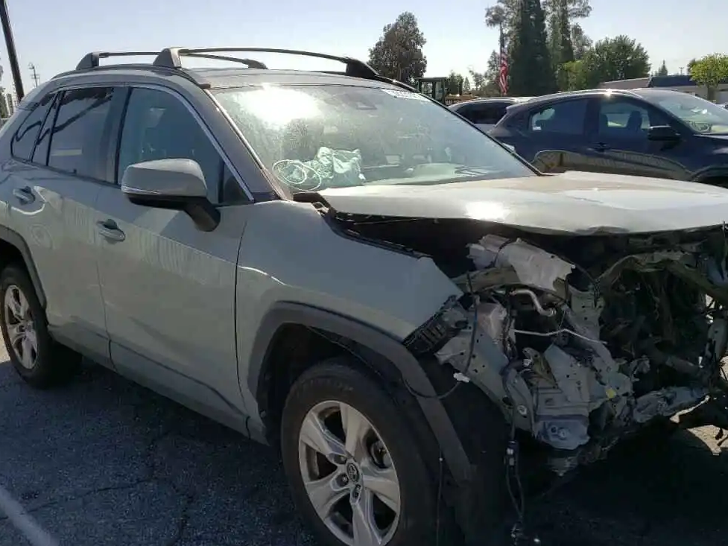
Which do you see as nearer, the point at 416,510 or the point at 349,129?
the point at 416,510

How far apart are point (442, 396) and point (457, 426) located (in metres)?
0.11

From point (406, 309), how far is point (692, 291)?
1.60 meters

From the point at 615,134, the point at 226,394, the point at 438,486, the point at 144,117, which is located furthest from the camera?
the point at 615,134

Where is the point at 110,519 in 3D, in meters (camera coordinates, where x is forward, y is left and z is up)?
(3.34, 1.11, -1.08)

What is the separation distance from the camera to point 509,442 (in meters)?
2.43

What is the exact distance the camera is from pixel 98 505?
3.47 m

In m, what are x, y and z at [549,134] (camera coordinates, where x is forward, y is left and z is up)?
(9.63, -2.37, 1.77)

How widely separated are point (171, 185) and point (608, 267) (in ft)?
5.45

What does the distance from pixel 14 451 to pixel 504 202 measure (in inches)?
119

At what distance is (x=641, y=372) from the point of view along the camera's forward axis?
9.48 ft

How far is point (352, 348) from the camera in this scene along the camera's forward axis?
2.64 metres

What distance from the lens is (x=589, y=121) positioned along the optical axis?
9299 millimetres

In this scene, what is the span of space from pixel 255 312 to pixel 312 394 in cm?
40

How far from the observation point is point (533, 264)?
2522 millimetres

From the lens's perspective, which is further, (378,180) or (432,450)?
(378,180)

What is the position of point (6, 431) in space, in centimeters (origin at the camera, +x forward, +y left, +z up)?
(438, 203, -90)

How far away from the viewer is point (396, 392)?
2.52 meters

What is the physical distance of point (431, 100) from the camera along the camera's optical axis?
450 centimetres

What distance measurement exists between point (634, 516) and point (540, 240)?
1.33 metres

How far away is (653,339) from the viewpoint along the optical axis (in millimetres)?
2952

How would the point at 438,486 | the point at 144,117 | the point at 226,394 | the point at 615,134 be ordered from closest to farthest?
1. the point at 438,486
2. the point at 226,394
3. the point at 144,117
4. the point at 615,134

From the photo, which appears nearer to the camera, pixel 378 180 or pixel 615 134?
pixel 378 180
